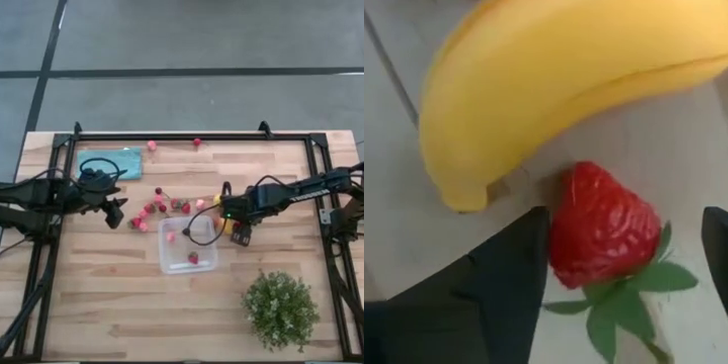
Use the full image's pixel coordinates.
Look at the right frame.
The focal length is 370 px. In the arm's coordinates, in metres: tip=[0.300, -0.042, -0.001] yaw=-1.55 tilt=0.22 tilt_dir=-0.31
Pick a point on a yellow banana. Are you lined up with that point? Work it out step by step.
Yellow banana: pixel (581, 61)
Where the gripper would land: (636, 224)
Gap right in the image ≈ -0.016 m
Gap up in the image ≈ 0.044 m
Image right, in the arm's axes = (cos(yaw), sin(yaw)) = (cos(-1.55), sin(-1.55)) = (0.021, -1.000)
Image up, in the arm's axes = (-sin(yaw), cos(yaw)) = (1.000, 0.021)
Move = gap right · image right + gap up · image up = -0.016 · (0.021, -1.000) + 0.044 · (1.000, 0.021) = (0.044, 0.017) m
Target = tip + move = (0.300, -0.042) + (0.044, 0.017) = (0.344, -0.025) m
Distance to move = √(0.044² + 0.017²) = 0.047 m
Lined up (within 0.02 m)? 0.047 ≥ 0.02, so no
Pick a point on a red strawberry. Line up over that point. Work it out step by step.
Red strawberry: pixel (603, 232)
Where the gripper would land: (636, 224)
Gap right in the image ≈ -0.011 m
Gap up in the image ≈ 0.003 m
Image right, in the arm's axes = (cos(yaw), sin(yaw)) = (cos(-1.55), sin(-1.55)) = (0.021, -1.000)
Image up, in the arm's axes = (-sin(yaw), cos(yaw)) = (1.000, 0.021)
Move = gap right · image right + gap up · image up = -0.011 · (0.021, -1.000) + 0.003 · (1.000, 0.021) = (0.003, 0.011) m
Target = tip + move = (0.300, -0.042) + (0.003, 0.011) = (0.303, -0.031) m
Distance to move = √(0.003² + 0.011²) = 0.011 m
Already lined up (within 0.02 m)? 0.011 < 0.02, so yes
